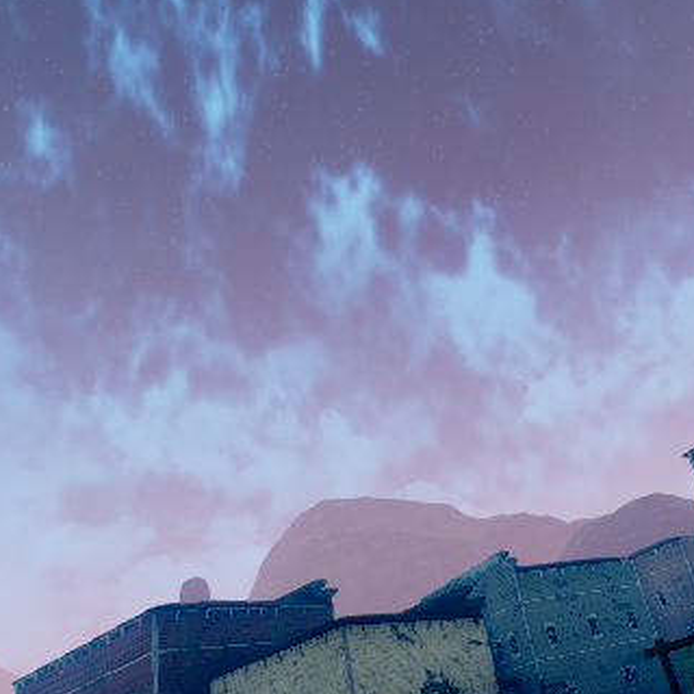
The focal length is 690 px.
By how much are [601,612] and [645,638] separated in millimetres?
4262

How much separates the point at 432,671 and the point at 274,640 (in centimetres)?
1231

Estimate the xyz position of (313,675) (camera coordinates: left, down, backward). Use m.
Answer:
(1.21, 14.77, -31.14)

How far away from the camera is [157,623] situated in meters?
37.9

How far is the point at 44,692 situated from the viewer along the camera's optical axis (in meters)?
44.6

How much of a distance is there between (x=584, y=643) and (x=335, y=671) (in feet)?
83.7

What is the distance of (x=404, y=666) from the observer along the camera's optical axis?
1244 inches

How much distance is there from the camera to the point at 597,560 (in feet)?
170

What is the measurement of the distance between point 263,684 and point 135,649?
28.0 feet

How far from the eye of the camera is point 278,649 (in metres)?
33.0

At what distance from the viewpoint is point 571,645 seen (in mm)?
46669

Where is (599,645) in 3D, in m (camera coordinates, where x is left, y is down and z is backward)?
(-18.63, 22.10, -47.43)

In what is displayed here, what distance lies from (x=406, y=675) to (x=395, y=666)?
0.73 metres

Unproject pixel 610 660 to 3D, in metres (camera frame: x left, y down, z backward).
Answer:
(-19.34, 23.13, -47.06)

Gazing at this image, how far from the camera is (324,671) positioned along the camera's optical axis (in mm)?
30705

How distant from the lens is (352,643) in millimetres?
30447

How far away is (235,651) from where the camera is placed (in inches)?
1566
